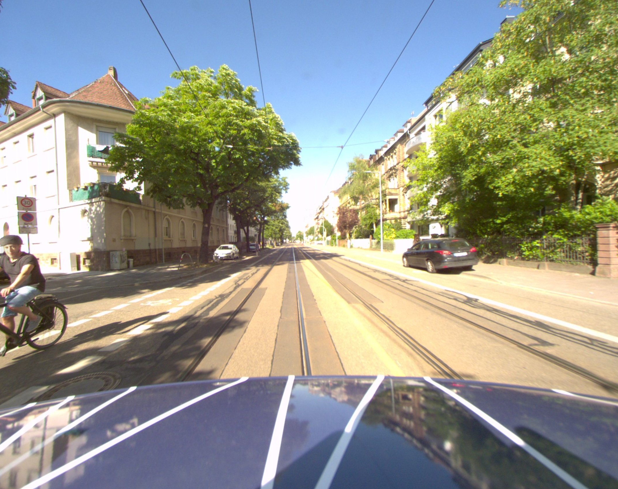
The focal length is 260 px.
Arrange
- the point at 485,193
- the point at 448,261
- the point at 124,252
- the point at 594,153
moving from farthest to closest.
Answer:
1. the point at 124,252
2. the point at 485,193
3. the point at 448,261
4. the point at 594,153

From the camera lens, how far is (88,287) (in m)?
10.6

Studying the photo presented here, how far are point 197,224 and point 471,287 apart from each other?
25.8 metres

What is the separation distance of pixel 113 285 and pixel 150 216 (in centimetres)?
923

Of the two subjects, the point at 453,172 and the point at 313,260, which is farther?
the point at 313,260

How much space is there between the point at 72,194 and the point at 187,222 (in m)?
10.3

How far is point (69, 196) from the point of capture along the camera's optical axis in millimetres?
15336

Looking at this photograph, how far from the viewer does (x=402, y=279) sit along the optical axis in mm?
11376

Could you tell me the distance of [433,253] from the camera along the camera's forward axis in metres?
11.9

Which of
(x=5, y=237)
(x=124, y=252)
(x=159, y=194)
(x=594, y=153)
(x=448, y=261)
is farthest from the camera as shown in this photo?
(x=5, y=237)

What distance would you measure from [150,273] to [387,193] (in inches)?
1307

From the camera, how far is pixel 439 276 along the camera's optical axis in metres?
11.5

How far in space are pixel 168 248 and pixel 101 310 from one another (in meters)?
15.6

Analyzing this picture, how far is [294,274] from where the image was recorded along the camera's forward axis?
13.6 m

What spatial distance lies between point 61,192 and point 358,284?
741 inches

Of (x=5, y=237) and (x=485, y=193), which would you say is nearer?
(x=485, y=193)

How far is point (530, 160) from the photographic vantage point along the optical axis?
933 cm

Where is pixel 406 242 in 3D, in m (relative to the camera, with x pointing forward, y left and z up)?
(25.97, -9.24, 0.20)

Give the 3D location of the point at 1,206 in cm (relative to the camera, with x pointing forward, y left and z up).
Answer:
(1942, 2462, 305)

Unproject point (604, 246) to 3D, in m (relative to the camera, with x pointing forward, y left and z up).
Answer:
(8.85, -9.12, -0.06)

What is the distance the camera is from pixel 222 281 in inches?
452

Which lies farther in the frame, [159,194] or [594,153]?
[159,194]

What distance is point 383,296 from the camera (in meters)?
8.04
